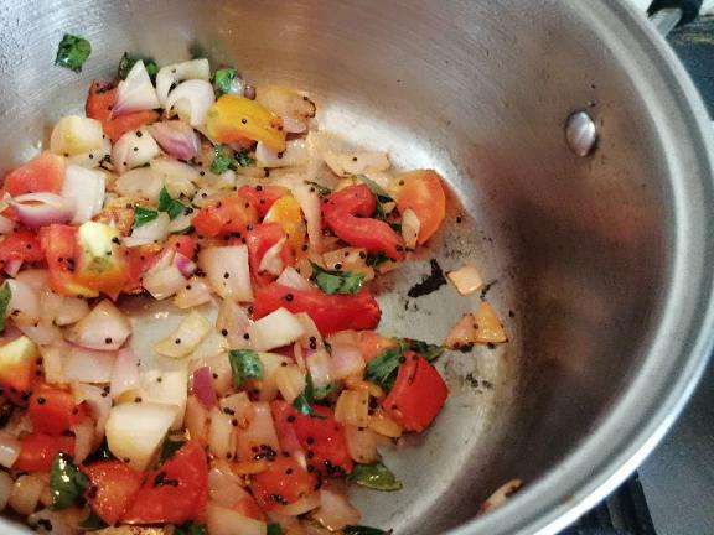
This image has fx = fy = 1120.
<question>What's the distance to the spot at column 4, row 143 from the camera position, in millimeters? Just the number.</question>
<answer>380</answer>
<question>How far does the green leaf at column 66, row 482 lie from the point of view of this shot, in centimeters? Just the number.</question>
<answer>30.9</answer>
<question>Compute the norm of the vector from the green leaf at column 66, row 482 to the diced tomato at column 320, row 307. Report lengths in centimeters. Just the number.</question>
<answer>9.4</answer>
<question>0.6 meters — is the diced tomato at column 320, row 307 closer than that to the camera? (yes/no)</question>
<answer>yes</answer>
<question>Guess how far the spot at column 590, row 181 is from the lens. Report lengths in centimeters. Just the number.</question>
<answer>33.9</answer>
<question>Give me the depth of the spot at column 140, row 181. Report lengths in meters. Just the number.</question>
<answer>0.374</answer>
